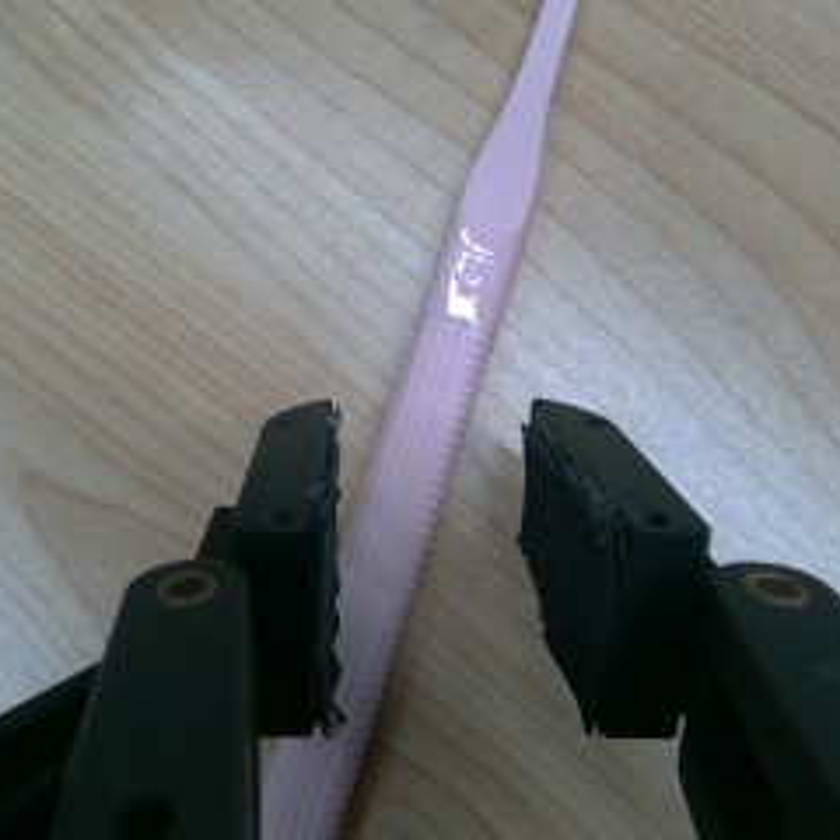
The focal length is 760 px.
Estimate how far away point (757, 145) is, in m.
0.13
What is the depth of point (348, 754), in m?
0.12
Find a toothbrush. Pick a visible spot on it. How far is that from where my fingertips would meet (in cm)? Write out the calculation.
Where the fingertips would meet: at (426, 463), depth ≈ 11.2 cm
Toothbrush: at (313, 771), depth ≈ 11.3 cm
Ahead = object depth - fingertip depth = 11.3 - 11.2 = 0.1 cm
Right of the fingertips ≈ -1.7 cm
Down from the fingertips ≈ 4.6 cm
Total distance = √(ahead² + right² + down²) = √(0.1² + (-1.7)² + 4.6²) = 4.9 cm
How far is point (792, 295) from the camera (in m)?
0.12
